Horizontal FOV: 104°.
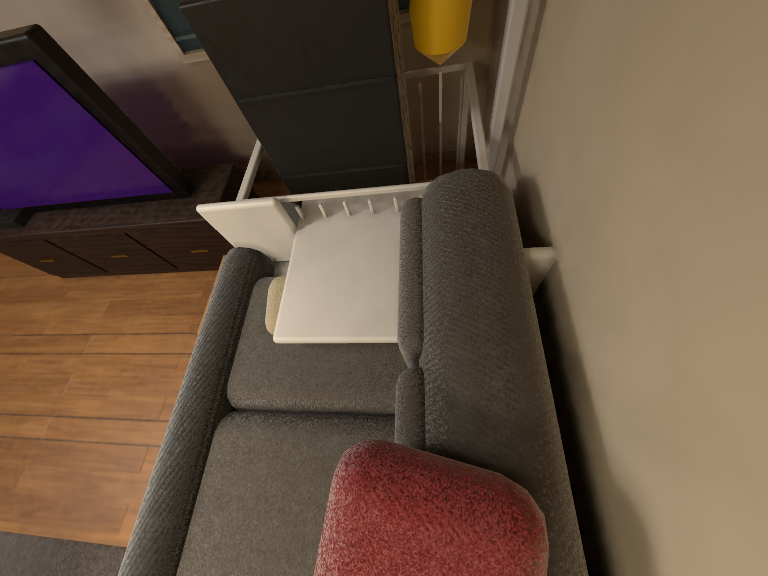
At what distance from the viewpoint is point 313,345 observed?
3.903 feet

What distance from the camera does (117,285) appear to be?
7.403ft

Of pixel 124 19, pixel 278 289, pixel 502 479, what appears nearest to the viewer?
pixel 502 479

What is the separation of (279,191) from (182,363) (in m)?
1.432

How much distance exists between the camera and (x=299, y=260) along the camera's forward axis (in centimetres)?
124.2

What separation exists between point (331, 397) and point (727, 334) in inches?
39.86

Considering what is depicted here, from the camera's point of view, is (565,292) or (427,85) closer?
(565,292)

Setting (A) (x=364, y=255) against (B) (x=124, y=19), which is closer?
(A) (x=364, y=255)

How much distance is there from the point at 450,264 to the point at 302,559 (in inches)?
38.00

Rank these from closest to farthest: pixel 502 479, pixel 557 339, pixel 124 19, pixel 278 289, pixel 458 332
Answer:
1. pixel 502 479
2. pixel 458 332
3. pixel 557 339
4. pixel 278 289
5. pixel 124 19

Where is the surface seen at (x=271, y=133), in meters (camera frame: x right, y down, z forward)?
(-0.453, -0.622, 1.209)

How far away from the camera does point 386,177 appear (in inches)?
54.55

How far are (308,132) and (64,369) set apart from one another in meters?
2.299

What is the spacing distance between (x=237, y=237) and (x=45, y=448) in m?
1.808

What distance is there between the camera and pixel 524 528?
44.7 cm

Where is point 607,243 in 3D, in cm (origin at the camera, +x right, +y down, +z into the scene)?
(45.6, -9.1, 61.1)

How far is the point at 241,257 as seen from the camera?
4.571 ft

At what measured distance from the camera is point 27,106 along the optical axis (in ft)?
4.154

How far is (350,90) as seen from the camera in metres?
1.045

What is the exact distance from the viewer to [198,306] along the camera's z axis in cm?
204.3

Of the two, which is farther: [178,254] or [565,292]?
[178,254]

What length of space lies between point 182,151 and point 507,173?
2.359 metres

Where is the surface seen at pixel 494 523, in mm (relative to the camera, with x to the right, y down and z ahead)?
(166, 353, 450)
